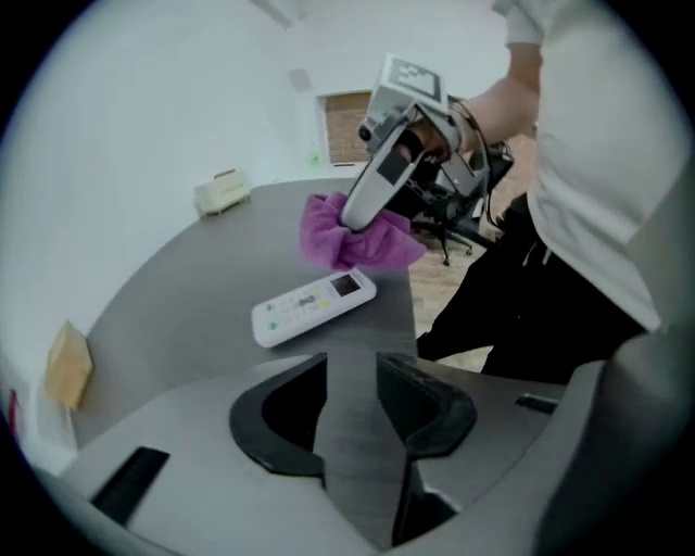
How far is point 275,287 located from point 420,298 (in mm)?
1118

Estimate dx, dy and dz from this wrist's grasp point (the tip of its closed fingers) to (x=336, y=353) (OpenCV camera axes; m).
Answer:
(-0.021, 0.018, 0.033)

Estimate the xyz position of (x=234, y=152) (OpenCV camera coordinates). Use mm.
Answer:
(-602, -642, 623)

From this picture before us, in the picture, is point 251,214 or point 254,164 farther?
point 254,164

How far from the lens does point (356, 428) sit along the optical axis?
0.317 ft

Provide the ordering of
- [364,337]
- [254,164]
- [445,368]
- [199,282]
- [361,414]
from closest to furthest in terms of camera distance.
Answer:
1. [445,368]
2. [361,414]
3. [364,337]
4. [199,282]
5. [254,164]

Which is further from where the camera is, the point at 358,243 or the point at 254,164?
the point at 254,164

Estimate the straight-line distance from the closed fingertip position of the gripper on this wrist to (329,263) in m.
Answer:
0.072

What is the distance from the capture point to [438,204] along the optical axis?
1168 mm

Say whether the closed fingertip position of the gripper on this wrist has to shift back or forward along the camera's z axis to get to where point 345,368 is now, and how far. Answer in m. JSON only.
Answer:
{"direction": "forward", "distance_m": 0.022}

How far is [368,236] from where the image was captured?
0.461ft

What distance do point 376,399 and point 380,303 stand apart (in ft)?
0.320

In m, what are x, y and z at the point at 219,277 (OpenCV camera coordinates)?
(-0.222, 0.003, 0.237)

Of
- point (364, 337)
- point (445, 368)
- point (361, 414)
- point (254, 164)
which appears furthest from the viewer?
point (254, 164)

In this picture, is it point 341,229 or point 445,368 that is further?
point 341,229

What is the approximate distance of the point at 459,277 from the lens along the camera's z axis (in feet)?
4.145

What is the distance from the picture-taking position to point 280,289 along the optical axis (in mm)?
208

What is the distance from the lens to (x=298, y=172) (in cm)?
112.2

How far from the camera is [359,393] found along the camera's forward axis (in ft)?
0.380

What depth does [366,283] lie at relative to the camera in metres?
0.180

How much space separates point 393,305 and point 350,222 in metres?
0.103

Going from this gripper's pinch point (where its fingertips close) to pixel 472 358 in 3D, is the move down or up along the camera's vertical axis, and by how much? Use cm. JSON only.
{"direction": "down", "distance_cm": 44.2}

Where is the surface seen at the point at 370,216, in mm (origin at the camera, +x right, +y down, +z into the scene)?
(17, -48, 127)

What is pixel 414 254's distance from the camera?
15.5 cm

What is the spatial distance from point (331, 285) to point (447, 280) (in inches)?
53.16

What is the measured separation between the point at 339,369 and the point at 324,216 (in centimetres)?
13.1

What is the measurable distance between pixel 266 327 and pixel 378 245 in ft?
0.433
